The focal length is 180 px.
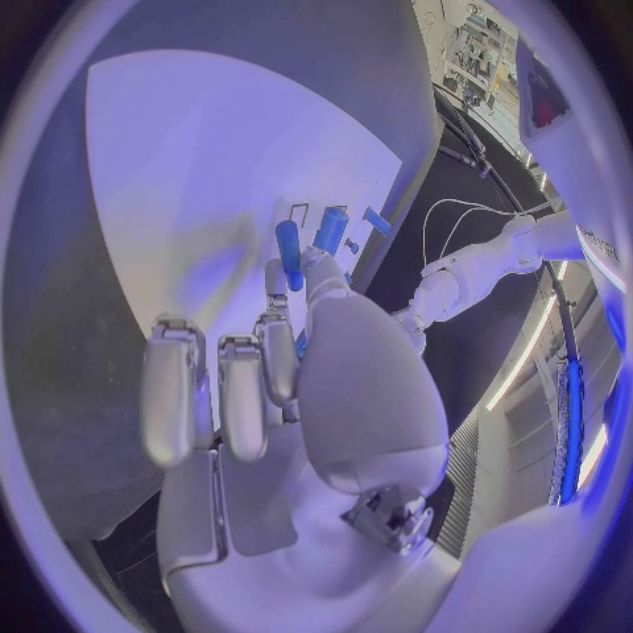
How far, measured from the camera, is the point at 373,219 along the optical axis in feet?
0.775

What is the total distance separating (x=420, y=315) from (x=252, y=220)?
0.381 meters

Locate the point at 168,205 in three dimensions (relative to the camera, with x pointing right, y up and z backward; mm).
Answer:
(-69, 43, -64)

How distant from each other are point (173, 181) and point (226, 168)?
2.9 cm

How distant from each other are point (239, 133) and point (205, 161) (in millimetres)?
22

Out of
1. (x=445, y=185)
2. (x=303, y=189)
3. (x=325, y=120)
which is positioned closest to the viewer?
(x=325, y=120)

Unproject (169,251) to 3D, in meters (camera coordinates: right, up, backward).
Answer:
(-0.077, 0.028, -0.077)

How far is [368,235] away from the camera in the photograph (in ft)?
1.085

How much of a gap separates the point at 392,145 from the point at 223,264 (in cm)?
26.2

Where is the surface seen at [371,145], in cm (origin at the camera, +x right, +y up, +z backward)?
(7.0, 15.8, -16.2)

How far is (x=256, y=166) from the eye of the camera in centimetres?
9.0

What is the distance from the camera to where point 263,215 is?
118 millimetres

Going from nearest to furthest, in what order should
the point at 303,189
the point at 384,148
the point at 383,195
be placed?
1. the point at 303,189
2. the point at 384,148
3. the point at 383,195

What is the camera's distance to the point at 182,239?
0.080 m

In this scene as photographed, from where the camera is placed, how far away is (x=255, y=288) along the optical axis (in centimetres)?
16.0

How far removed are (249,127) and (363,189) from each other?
178 millimetres

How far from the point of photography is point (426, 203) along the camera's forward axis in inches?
21.81

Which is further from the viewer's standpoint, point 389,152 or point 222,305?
point 389,152

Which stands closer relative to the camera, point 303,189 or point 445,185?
point 303,189

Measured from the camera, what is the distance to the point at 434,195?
0.527 m

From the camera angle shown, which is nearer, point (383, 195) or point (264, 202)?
point (264, 202)

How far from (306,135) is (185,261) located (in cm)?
10.5

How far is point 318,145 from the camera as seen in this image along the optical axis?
0.374 ft
